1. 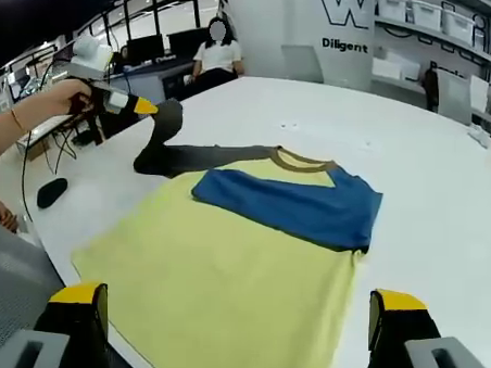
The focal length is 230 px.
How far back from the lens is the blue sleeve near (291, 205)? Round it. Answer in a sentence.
The depth is 0.34 m.
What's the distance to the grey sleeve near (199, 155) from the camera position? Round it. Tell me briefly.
Somewhere near 0.49 m.
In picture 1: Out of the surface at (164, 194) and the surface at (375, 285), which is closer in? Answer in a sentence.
The surface at (375, 285) is closer to the camera.
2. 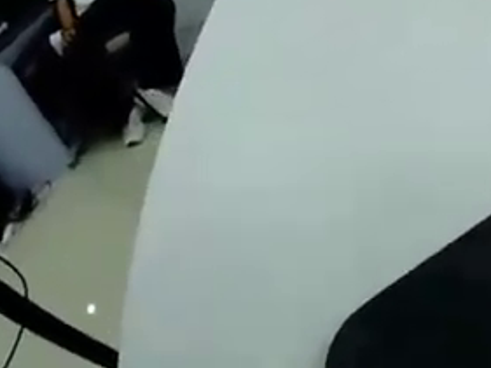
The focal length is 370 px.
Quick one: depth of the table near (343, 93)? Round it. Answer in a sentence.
I'd estimate 0.24 m.
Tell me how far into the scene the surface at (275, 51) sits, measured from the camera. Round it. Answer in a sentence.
I'd say 0.31 m.
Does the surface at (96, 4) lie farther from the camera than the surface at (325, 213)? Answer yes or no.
Yes.
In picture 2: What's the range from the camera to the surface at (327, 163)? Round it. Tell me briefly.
0.20 m.
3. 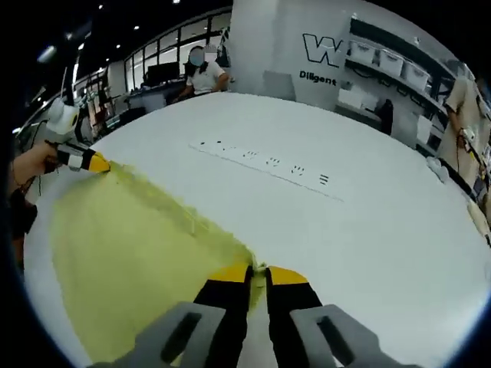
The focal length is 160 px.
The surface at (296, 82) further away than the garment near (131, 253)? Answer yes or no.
Yes.
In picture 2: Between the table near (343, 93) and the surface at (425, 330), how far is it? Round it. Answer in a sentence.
They're about 0.17 m apart.
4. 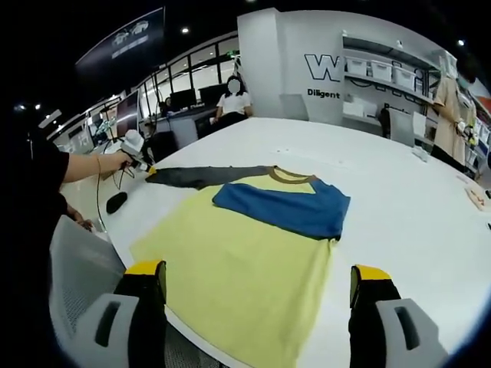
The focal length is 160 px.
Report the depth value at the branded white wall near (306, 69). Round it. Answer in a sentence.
That's 1.91 m.
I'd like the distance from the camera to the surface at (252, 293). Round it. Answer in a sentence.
The surface at (252, 293) sits about 0.20 m away.
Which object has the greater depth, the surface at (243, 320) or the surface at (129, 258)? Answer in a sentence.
The surface at (129, 258) is farther.
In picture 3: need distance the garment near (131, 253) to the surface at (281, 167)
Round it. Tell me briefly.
About 0.23 m.
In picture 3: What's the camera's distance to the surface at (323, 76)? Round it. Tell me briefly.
1.64 m from the camera.
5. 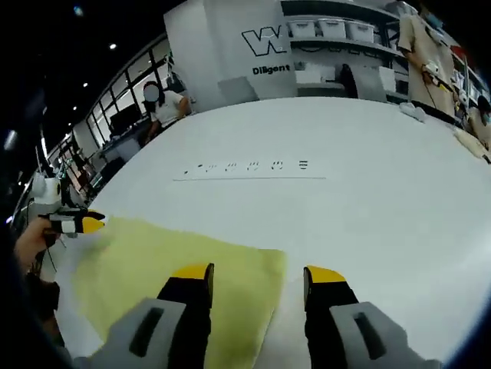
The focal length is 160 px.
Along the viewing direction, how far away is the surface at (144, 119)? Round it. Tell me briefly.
2.19 m.
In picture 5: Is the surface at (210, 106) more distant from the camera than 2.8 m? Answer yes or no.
No.
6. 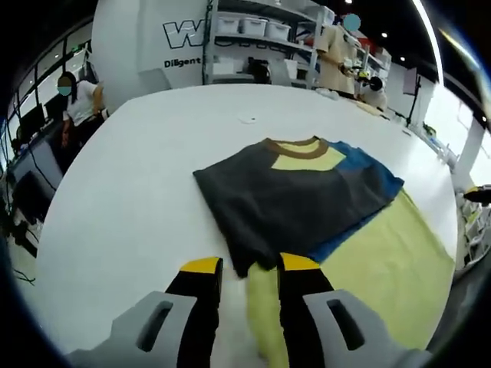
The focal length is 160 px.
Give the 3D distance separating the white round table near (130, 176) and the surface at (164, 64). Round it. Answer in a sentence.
It comes to 2.38 m.
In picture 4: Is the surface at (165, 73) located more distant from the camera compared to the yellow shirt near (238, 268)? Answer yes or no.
Yes.
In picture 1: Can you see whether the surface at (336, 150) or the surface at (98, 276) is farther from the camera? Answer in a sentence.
The surface at (336, 150) sits farther back.
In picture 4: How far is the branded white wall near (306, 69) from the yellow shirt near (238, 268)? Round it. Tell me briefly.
About 2.79 m apart.
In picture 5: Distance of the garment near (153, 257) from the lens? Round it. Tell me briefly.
0.17 m from the camera.
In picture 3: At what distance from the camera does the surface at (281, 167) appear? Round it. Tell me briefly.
0.25 m from the camera.
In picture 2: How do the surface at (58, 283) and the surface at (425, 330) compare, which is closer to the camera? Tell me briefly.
Going with the surface at (425, 330).
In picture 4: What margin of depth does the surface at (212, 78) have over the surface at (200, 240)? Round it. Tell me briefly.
About 2.87 m further away.
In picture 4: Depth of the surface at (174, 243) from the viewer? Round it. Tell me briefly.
Looks like 0.28 m.
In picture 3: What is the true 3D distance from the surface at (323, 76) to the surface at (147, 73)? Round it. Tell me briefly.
Estimated: 2.65 m.
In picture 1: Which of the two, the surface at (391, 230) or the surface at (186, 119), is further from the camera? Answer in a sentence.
The surface at (186, 119) lies farther out.
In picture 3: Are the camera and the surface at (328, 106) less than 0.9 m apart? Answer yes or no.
No.
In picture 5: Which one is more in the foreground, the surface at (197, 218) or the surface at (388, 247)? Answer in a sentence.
The surface at (388, 247) is closest.
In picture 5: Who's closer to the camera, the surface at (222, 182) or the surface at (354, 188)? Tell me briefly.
Going with the surface at (354, 188).
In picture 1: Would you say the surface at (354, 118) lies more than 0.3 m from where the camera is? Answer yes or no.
Yes.
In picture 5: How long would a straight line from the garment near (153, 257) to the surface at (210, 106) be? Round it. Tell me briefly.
Somewhere around 2.35 m.
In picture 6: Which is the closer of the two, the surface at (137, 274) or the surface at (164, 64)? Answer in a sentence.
Pretty sure it's the surface at (137, 274).
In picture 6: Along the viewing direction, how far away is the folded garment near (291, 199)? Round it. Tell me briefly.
Around 0.18 m.
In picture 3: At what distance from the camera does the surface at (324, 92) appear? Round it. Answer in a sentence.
It's about 1.78 m away.
